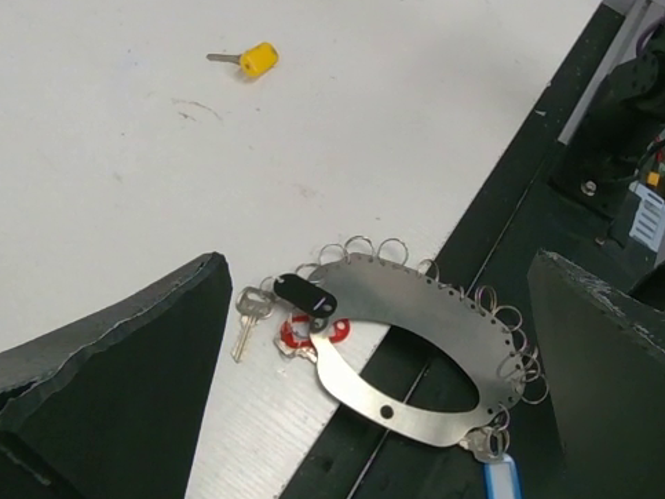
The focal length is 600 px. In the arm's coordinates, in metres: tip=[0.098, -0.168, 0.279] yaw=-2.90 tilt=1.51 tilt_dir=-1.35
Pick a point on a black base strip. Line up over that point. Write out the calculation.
Black base strip: at (408, 365)
Spot straight below the gripper: (270, 475)
Gap right in the picture ~ 0.088 m
Gap up in the picture ~ 0.076 m
Picture right, in the arm's axes = (cos(yaw), sin(yaw)) = (cos(-2.90), sin(-2.90)) = (-0.971, -0.239)
Picture up, in the arm's axes = (-sin(yaw), cos(yaw)) = (0.239, -0.971)
Move = gap right * picture right + gap up * picture up = 0.088 * (-0.971, -0.239) + 0.076 * (0.239, -0.971) = (-0.067, -0.095) m
Goal = tip + move = (0.098, -0.168) + (-0.067, -0.095) = (0.031, -0.263) m
Length of the move = sqrt((-0.067)**2 + (-0.095)**2) = 0.116 m
Lined up before the move (within 0.02 m)? 0.116 >= 0.02, so no
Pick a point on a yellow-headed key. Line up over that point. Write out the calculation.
Yellow-headed key: at (258, 58)
Spot straight below the gripper: (270, 475)
Gap right in the picture ~ -0.052 m
Gap up in the picture ~ 0.332 m
Picture right, in the arm's axes = (cos(yaw), sin(yaw)) = (cos(-2.90), sin(-2.90)) = (-0.971, -0.239)
Picture up, in the arm's axes = (-sin(yaw), cos(yaw)) = (0.239, -0.971)
Move = gap right * picture right + gap up * picture up = -0.052 * (-0.971, -0.239) + 0.332 * (0.239, -0.971) = (0.130, -0.310) m
Goal = tip + move = (0.098, -0.168) + (0.130, -0.310) = (0.228, -0.478) m
Length of the move = sqrt(0.130**2 + (-0.310)**2) = 0.336 m
Lined up before the move (within 0.02 m)? 0.336 >= 0.02, so no
